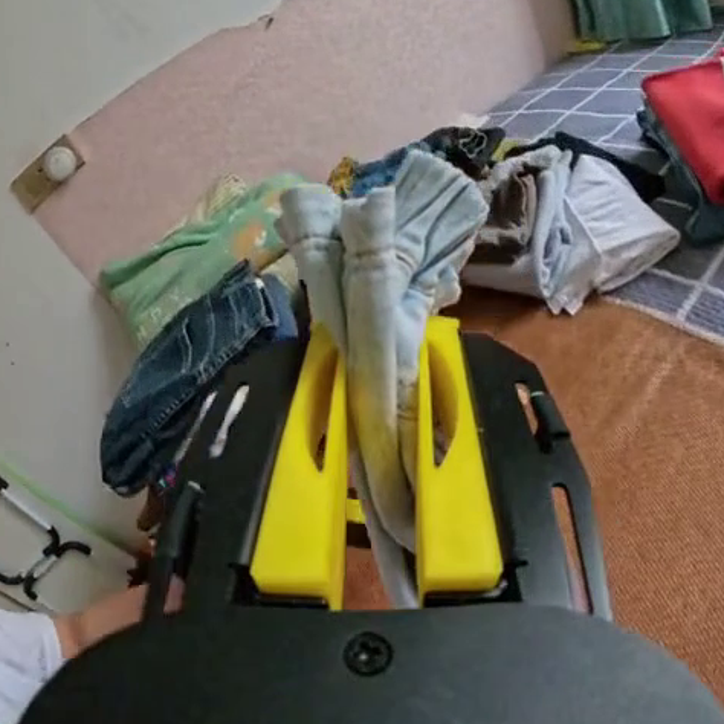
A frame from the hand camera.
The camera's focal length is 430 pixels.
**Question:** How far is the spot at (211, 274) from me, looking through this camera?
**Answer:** 1.037 meters

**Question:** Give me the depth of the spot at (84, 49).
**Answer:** 0.893 meters

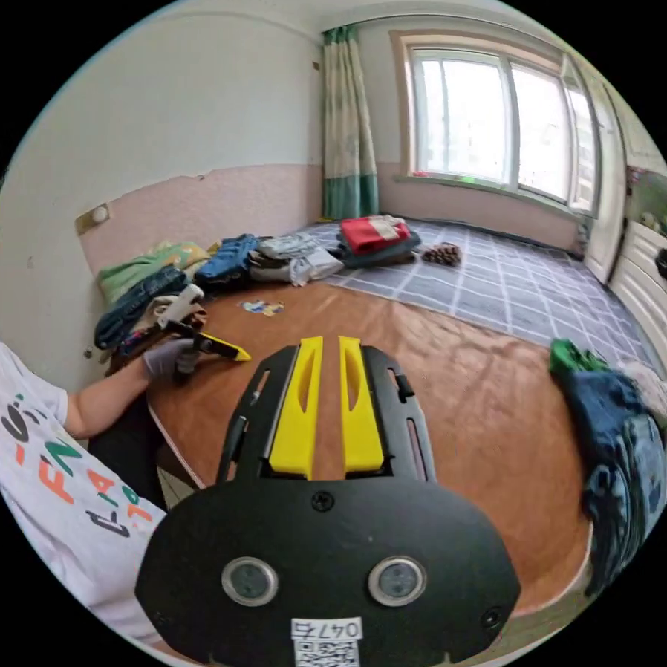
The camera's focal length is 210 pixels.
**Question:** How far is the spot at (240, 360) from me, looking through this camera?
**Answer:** 0.571 meters

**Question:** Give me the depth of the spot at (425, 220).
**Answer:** 1.996 meters

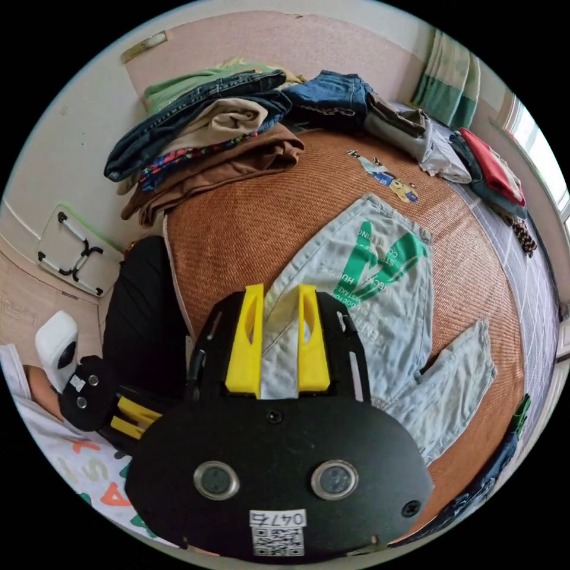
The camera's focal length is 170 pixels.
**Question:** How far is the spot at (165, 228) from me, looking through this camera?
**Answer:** 0.321 meters

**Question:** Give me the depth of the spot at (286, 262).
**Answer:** 0.262 meters

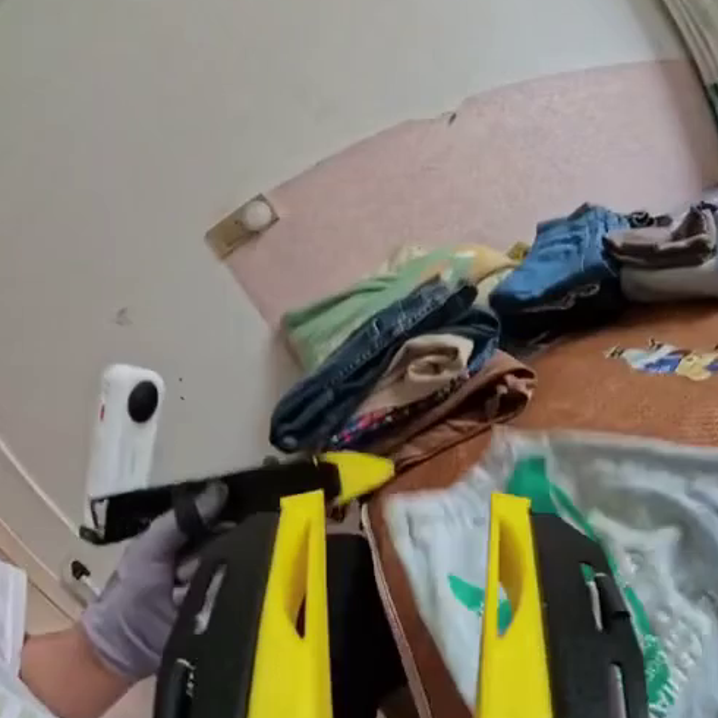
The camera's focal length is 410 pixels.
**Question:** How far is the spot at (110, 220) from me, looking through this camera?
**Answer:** 1.383 meters

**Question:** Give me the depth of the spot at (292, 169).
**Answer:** 1.415 meters

